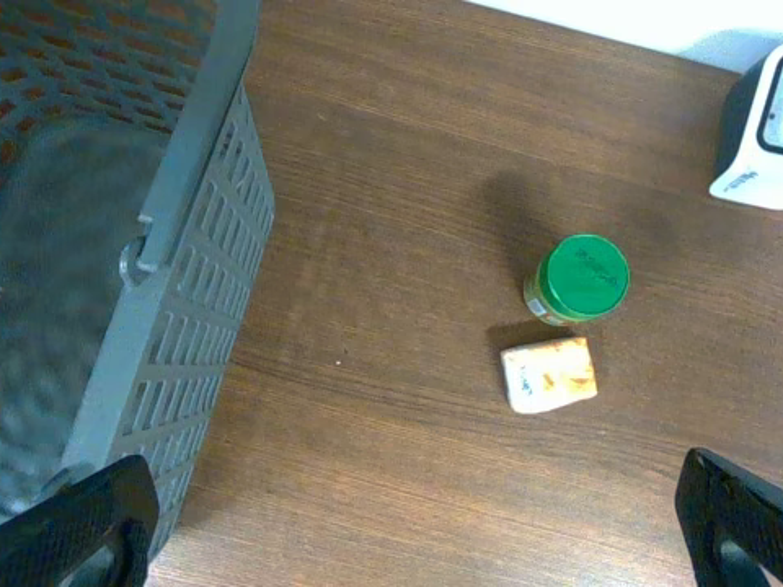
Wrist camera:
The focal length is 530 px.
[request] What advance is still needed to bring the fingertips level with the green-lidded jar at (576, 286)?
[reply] Approx. 12.2 in.
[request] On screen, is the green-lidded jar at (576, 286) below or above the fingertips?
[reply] Above.
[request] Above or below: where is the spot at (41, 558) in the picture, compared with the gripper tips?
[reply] Below.
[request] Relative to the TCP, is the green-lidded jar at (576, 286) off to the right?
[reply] Yes
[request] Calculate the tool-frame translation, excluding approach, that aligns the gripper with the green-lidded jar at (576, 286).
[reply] Right: 4.8 in and down: 4.2 in.
